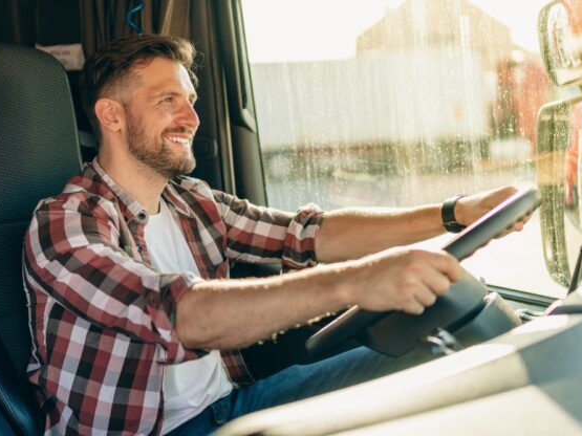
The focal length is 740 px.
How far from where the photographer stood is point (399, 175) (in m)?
1.96

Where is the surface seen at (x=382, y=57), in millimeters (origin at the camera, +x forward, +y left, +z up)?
(1921, -237, 419)

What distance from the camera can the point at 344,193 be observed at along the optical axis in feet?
6.96

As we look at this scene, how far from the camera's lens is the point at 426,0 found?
1.79 metres

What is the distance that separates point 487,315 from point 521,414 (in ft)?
1.31

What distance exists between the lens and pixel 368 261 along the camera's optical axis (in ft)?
3.47

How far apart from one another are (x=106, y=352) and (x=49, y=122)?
0.50 metres

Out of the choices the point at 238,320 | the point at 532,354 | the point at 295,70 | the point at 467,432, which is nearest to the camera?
the point at 467,432

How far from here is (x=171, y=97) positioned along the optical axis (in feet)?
5.96

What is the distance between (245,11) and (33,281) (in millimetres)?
1174

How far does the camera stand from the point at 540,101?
165 centimetres

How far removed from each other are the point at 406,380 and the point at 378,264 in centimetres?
24

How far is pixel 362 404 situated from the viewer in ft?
2.55

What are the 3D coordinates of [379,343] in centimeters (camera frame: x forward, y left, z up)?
(111, -13, -19)

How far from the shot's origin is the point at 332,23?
6.42 feet

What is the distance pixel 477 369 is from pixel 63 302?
2.56ft

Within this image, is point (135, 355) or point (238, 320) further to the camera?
point (135, 355)

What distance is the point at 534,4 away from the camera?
1582 millimetres

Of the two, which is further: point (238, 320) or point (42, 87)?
point (42, 87)

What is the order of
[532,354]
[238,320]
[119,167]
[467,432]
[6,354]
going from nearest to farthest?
[467,432] → [532,354] → [238,320] → [6,354] → [119,167]

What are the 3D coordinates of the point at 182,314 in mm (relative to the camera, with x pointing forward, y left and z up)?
(1151, 168, -151)

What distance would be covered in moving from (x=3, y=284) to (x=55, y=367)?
0.18m
